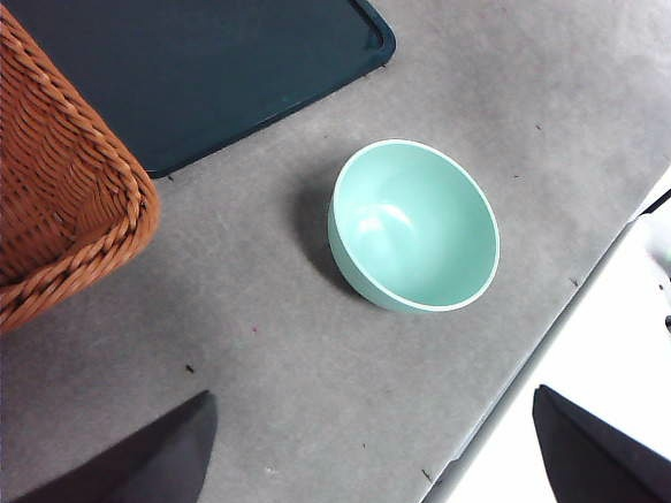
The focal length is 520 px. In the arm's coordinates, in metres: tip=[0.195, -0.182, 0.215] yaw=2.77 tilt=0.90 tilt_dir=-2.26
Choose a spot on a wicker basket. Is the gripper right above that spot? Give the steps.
Wicker basket: pixel (77, 196)
Spot straight below the gripper: (250, 487)
Error right in the picture: about -0.110 m
Error up in the picture: about 0.134 m
Picture right, in the arm's axes = (cos(yaw), sin(yaw)) = (cos(2.77), sin(2.77)) = (-0.932, 0.363)
Picture up, in the arm's axes = (-sin(yaw), cos(yaw)) = (-0.363, -0.932)
Move = error right * picture right + error up * picture up = -0.110 * (-0.932, 0.363) + 0.134 * (-0.363, -0.932) = (0.054, -0.165) m
Goal = tip + move = (0.195, -0.182) + (0.054, -0.165) = (0.249, -0.347) m
Length of the move = sqrt(0.054^2 + (-0.165)^2) = 0.174 m
Lined up (within 0.02 m)? 0.174 >= 0.02, so no
